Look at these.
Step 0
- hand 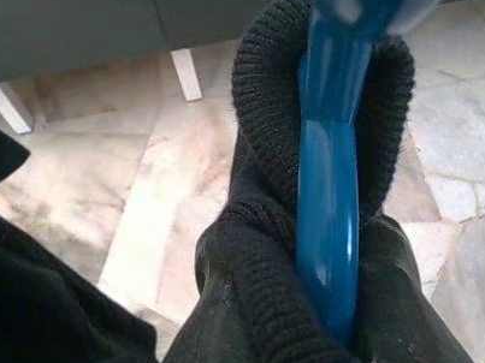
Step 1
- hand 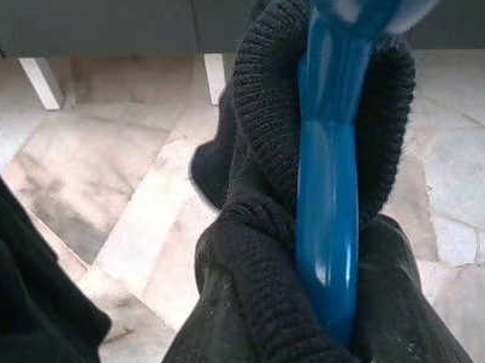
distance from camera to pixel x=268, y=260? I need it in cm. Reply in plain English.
From the lens, pixel x=268, y=260 is about 6.7 centimetres away.

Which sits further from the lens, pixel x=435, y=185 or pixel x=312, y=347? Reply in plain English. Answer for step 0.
Of the pair pixel x=312, y=347 and pixel x=435, y=185, the one farther out is pixel x=435, y=185.

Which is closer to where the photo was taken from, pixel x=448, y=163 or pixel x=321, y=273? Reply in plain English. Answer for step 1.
Looking at pixel x=448, y=163 and pixel x=321, y=273, what sits nearer the lens is pixel x=321, y=273.

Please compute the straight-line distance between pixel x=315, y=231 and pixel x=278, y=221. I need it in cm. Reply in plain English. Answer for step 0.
A string stretched from pixel x=315, y=231 to pixel x=278, y=221 would measure 0.8 centimetres.

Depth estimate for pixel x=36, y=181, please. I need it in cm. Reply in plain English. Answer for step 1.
Seen from the camera, pixel x=36, y=181 lies at a depth of 103.0 centimetres.

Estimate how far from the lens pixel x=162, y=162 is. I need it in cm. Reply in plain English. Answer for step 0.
Along the camera's viewing axis, pixel x=162, y=162 is 100.2 centimetres out.

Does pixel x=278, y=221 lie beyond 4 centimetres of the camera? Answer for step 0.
yes

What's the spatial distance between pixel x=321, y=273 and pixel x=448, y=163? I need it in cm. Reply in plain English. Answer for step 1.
Pixel x=321, y=273 and pixel x=448, y=163 sit about 99.0 centimetres from each other.

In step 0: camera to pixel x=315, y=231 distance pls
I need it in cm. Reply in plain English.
From where the picture was taken, pixel x=315, y=231 is about 6.9 centimetres away.

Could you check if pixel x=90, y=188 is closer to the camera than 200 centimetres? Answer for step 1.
yes

